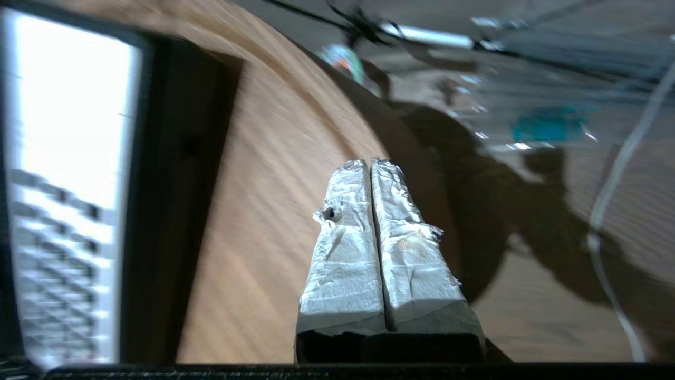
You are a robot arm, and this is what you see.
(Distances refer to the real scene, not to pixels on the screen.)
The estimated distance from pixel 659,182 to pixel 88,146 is 78.6cm.
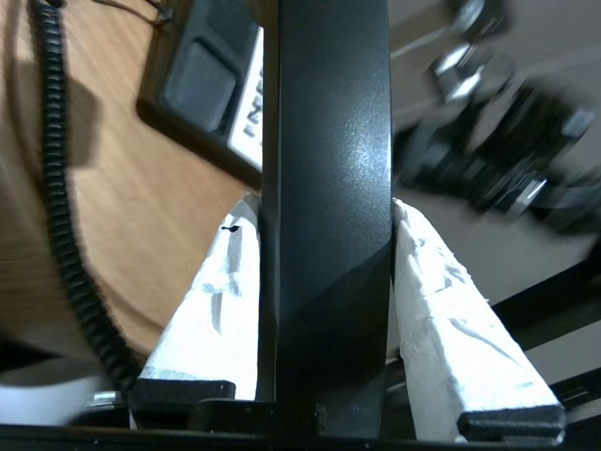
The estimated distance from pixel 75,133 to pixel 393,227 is 24.3cm.
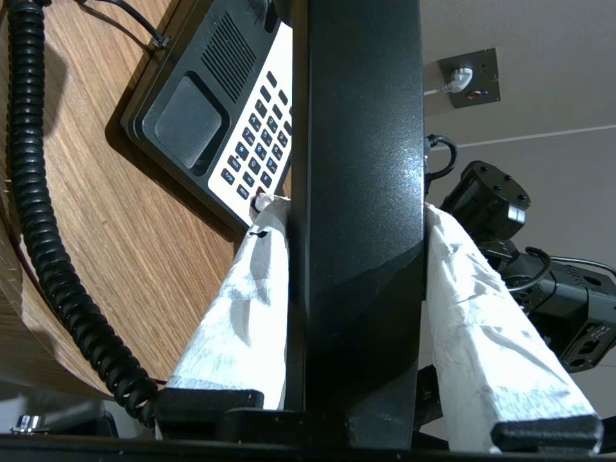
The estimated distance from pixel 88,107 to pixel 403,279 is 27.0cm.
